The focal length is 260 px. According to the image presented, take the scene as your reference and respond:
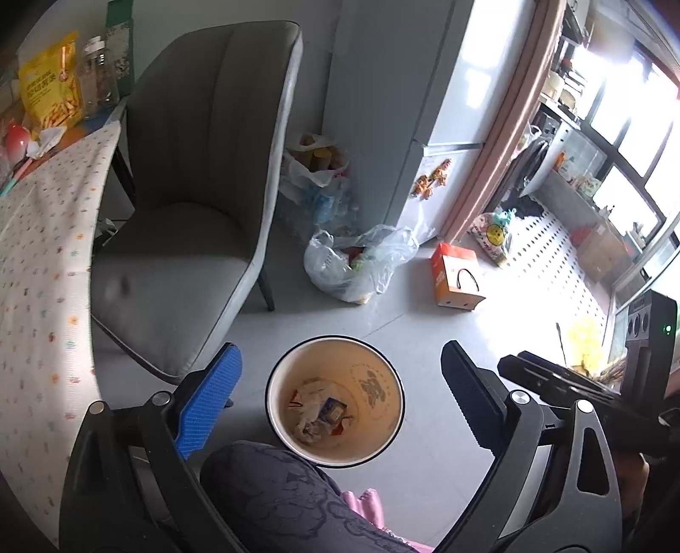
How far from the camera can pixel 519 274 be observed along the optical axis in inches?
50.51

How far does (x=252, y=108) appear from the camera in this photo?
1.258 feet

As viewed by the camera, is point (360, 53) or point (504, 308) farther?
point (504, 308)

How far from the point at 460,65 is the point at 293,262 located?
0.93m

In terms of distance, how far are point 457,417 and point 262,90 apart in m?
1.10

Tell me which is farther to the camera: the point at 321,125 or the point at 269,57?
the point at 321,125

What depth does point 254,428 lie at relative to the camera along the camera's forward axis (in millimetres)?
680

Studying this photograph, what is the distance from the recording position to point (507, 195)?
1.37 metres

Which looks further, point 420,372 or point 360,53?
point 420,372

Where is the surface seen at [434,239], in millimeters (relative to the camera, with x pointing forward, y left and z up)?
(1308, -499, 175)

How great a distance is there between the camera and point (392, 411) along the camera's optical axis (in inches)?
17.12

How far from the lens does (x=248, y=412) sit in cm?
70.5

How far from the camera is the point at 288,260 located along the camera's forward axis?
1072 millimetres

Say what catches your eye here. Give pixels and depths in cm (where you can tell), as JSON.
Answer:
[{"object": "dotted cloth", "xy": [38, 277]}, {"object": "orange box", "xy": [455, 272], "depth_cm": 104.2}, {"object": "fridge", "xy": [425, 128], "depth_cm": 64.0}, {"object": "grey padded chair", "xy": [191, 192], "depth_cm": 57.6}, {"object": "round waste bin", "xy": [298, 366]}]

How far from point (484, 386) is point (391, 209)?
88.5 cm

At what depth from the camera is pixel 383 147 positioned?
2.634 feet

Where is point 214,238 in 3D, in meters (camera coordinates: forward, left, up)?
(0.536, 0.281, 0.076)

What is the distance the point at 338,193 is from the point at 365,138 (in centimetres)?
22.8
